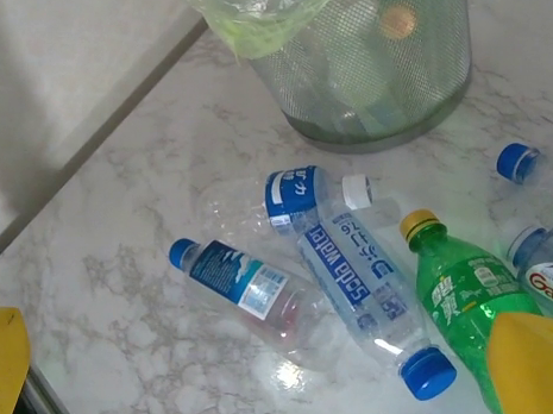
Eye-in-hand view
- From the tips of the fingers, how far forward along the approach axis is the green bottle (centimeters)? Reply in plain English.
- The green bottle is 15.8 cm ahead.
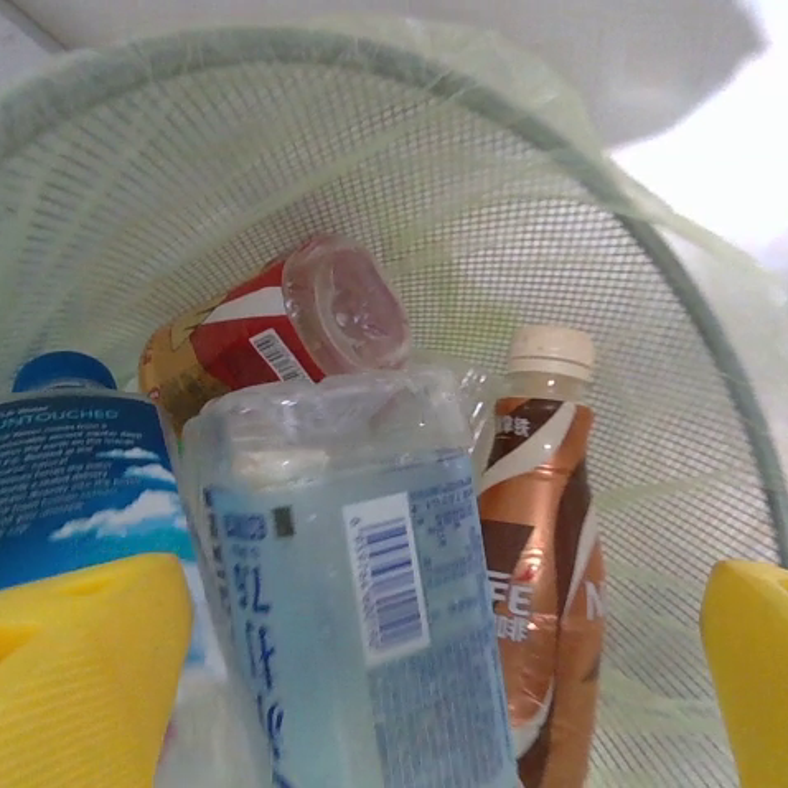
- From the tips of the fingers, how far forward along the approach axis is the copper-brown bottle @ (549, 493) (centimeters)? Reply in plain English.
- The copper-brown bottle @ (549, 493) is 10.8 cm ahead.
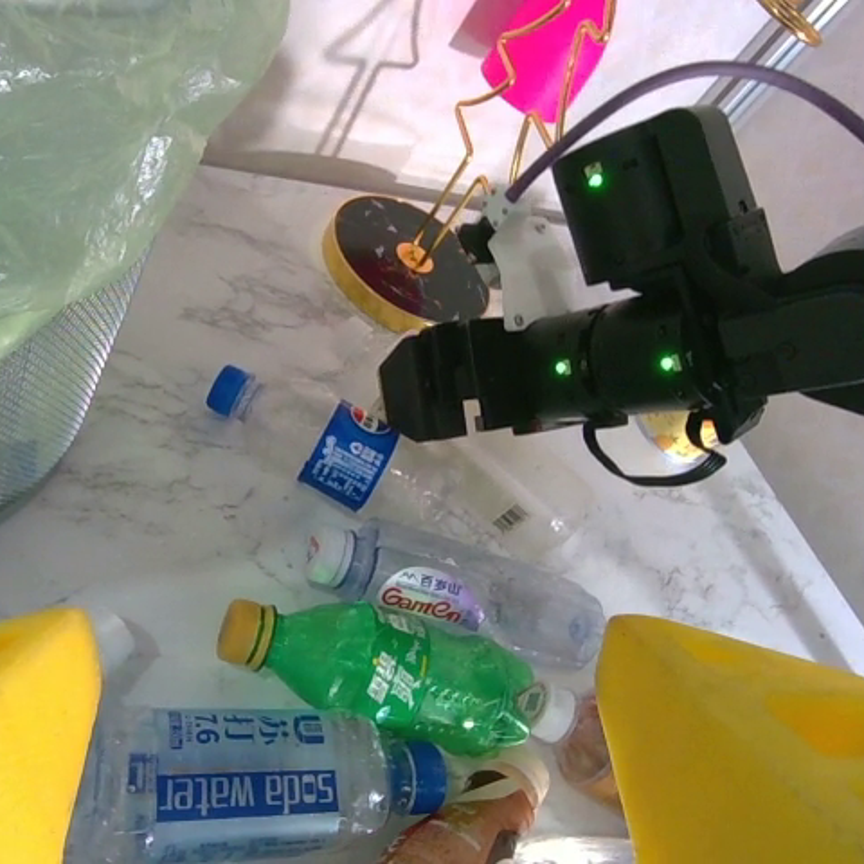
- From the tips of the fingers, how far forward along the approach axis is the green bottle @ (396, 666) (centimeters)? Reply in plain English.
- The green bottle @ (396, 666) is 16.5 cm ahead.
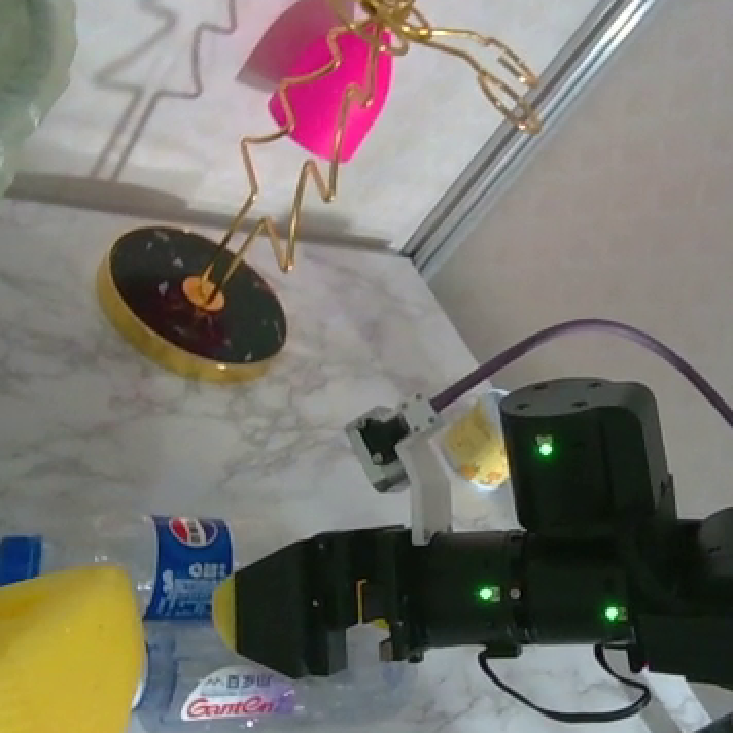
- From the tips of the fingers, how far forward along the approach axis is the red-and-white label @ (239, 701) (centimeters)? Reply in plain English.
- The red-and-white label @ (239, 701) is 20.0 cm ahead.
